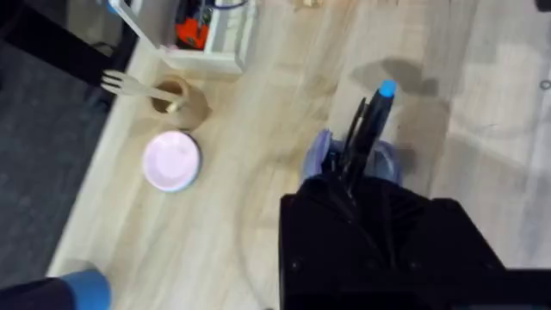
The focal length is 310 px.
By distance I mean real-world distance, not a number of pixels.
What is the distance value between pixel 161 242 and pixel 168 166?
100 mm

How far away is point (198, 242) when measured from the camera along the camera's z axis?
40.4cm

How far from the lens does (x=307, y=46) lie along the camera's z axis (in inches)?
16.64

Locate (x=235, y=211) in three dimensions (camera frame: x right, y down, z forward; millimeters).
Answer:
(-48, 68, 401)

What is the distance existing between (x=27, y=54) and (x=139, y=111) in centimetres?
175.0

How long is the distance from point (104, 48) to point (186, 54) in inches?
51.80

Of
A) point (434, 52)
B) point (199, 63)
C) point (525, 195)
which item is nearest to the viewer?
point (525, 195)

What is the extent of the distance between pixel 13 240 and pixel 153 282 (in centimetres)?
154.7

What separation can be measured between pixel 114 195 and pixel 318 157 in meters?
0.31

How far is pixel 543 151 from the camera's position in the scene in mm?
342

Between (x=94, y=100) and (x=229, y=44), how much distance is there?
137.4 cm

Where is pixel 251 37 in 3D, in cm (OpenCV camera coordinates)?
(-3.0, -17.0, 44.2)

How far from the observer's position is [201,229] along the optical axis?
1.333ft

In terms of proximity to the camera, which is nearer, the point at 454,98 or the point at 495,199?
the point at 495,199

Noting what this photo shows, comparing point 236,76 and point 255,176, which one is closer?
point 255,176

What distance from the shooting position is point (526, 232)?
0.33 metres

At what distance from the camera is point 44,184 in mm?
1510

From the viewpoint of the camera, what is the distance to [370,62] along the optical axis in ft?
1.31

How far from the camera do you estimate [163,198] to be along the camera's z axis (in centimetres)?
42.6

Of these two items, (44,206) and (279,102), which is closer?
(279,102)

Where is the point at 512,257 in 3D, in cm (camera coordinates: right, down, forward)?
(25.4, 10.4, 33.1)

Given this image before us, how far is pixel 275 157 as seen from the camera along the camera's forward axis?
0.40m

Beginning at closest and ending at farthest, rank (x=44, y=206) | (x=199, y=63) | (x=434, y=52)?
(x=434, y=52) → (x=199, y=63) → (x=44, y=206)
